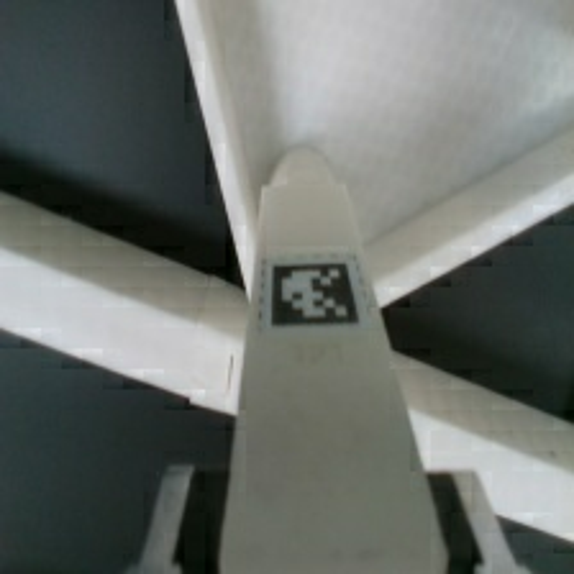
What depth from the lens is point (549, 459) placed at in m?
0.187

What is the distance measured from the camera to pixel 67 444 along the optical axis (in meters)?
0.215

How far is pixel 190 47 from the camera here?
0.483 ft

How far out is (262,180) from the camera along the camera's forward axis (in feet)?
0.599

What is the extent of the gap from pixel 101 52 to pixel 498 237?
172mm

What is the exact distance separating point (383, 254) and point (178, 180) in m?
0.094

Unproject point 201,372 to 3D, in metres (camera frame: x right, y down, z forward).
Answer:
(-0.038, 0.022, 0.171)

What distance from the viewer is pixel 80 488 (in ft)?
0.726

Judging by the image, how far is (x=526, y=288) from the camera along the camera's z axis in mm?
196

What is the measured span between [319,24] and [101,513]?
185 mm

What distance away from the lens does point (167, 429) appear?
21.3 cm

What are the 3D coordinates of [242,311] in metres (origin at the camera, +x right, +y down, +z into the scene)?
(-0.022, 0.007, 0.183)

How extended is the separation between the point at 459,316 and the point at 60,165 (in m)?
0.191

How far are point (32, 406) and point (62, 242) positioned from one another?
70mm

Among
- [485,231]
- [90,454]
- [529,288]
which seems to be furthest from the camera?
[90,454]

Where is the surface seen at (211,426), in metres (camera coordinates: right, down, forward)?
(-0.042, 0.043, 0.213)

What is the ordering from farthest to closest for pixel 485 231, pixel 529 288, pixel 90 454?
pixel 90 454, pixel 529 288, pixel 485 231

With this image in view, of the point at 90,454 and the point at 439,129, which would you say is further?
the point at 90,454

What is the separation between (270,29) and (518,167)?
113mm

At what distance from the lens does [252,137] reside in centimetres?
17.8

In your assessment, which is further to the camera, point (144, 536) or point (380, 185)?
point (144, 536)

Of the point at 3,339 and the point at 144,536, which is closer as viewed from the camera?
the point at 3,339

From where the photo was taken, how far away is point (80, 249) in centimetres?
17.3
